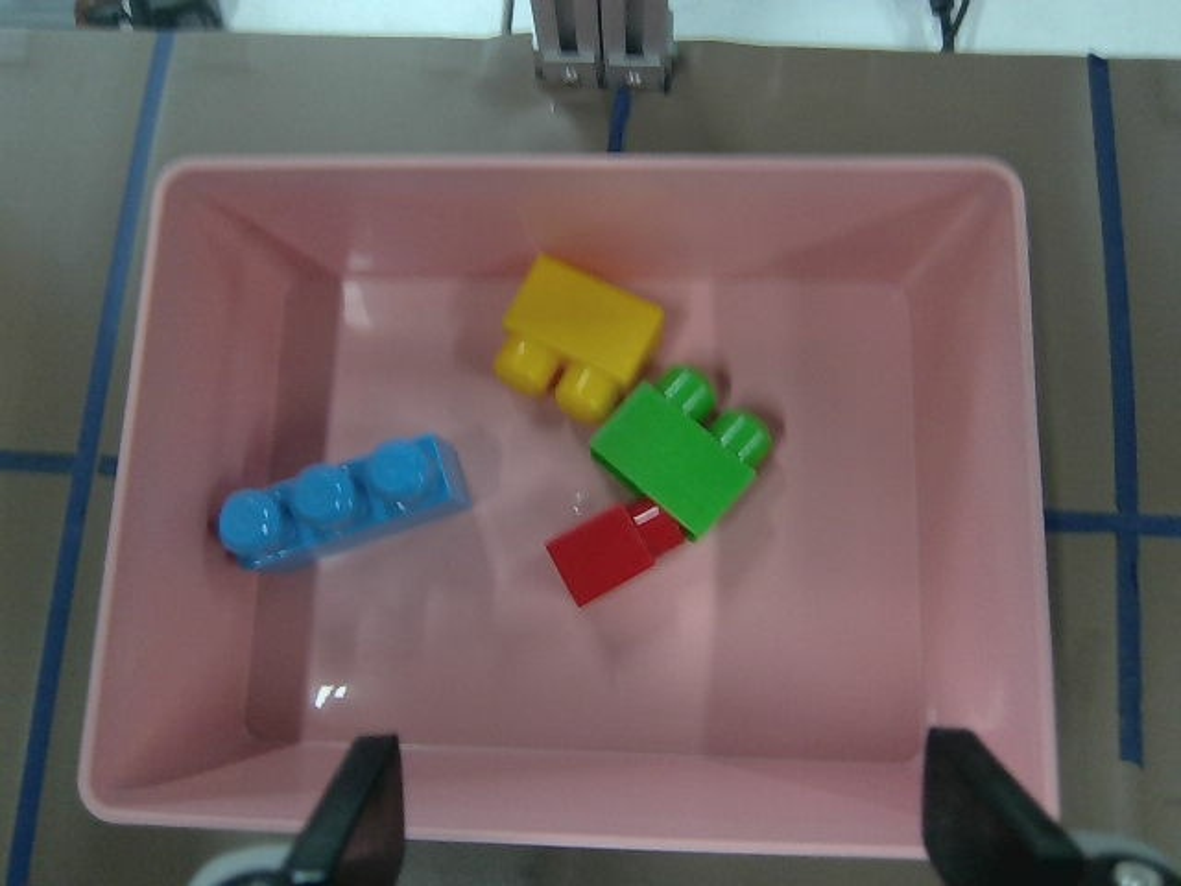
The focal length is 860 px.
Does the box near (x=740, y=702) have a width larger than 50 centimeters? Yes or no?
no

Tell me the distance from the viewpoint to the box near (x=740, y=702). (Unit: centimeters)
approx. 38.1 centimeters

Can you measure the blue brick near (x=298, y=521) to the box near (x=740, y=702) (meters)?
approx. 0.207 meters

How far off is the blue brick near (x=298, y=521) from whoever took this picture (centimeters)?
approx. 35.8 centimeters

